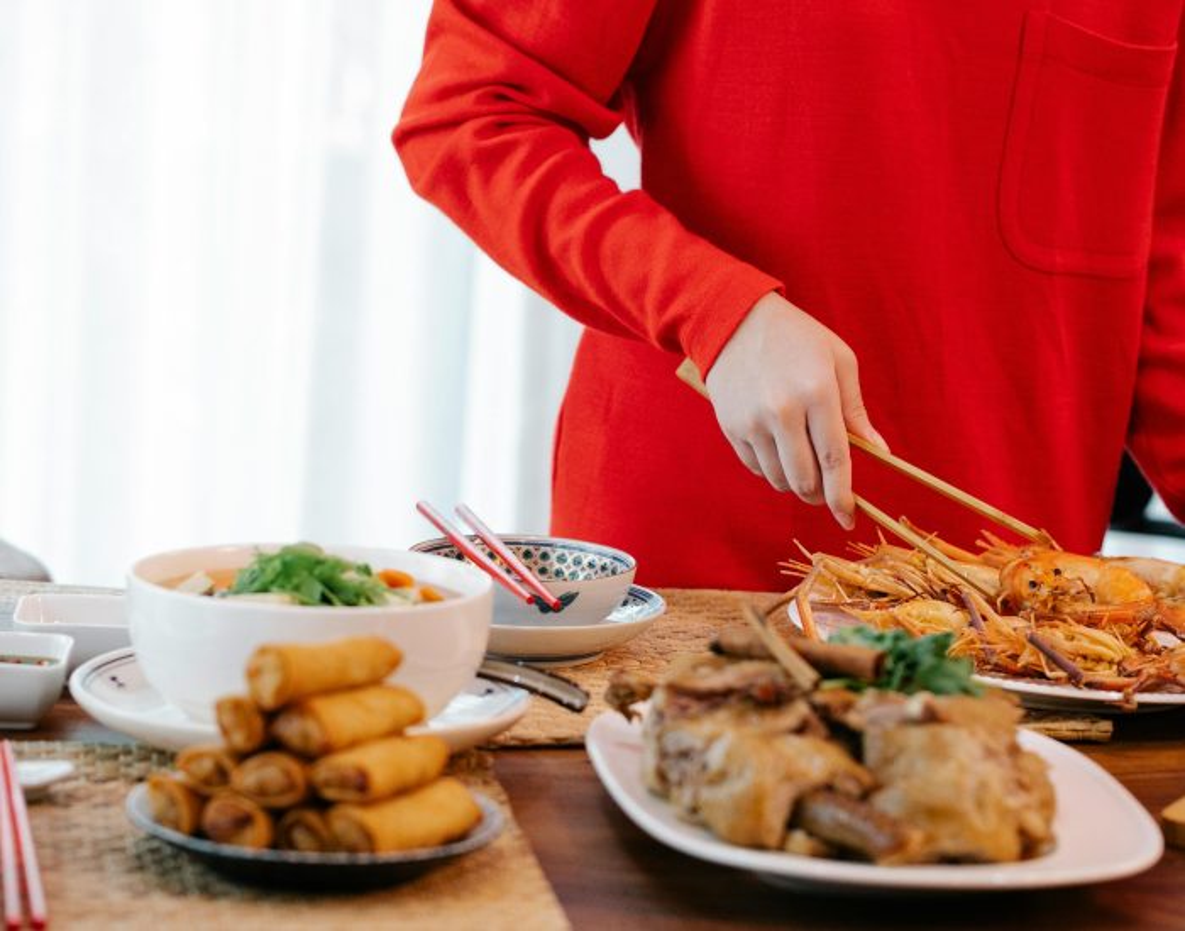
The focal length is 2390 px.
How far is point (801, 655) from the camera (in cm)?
119.4
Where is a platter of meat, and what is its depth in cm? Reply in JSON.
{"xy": [857, 769], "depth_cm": 112.1}
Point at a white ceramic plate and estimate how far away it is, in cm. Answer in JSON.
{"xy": [1079, 828], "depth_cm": 118.8}
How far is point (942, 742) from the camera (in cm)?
110.8
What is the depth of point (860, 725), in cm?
113.6
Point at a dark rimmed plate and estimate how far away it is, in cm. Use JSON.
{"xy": [319, 862], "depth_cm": 107.0}
